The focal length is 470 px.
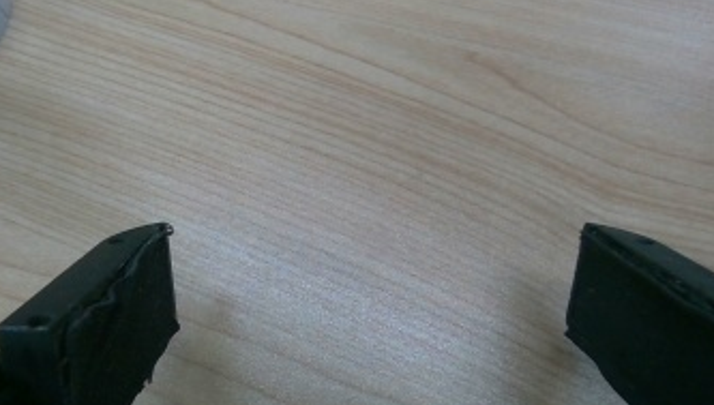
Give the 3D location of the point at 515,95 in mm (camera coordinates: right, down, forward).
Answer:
(45, -30, 135)

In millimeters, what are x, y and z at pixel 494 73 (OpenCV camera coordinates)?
(40, -37, 138)

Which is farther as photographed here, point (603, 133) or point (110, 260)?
point (603, 133)

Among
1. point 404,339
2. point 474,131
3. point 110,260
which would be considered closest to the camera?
point 110,260

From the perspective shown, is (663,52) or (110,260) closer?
(110,260)

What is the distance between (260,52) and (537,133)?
0.274ft

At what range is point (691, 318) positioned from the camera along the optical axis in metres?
0.065

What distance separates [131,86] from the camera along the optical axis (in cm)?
13.6

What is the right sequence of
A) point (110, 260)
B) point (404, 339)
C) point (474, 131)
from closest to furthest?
point (110, 260), point (404, 339), point (474, 131)

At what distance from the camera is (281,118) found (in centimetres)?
13.1

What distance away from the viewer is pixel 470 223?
118 mm

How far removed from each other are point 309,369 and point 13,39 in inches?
5.51

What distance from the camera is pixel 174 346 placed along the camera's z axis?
0.105m

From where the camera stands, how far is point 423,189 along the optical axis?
0.401ft

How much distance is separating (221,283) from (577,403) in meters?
0.084

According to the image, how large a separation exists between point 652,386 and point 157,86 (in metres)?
0.137

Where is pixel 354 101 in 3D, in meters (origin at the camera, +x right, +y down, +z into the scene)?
(-0.001, -0.029, 0.134)

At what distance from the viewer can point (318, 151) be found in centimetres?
12.7

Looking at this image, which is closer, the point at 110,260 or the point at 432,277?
the point at 110,260

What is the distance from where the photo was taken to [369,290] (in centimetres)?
11.1

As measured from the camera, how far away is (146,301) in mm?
76
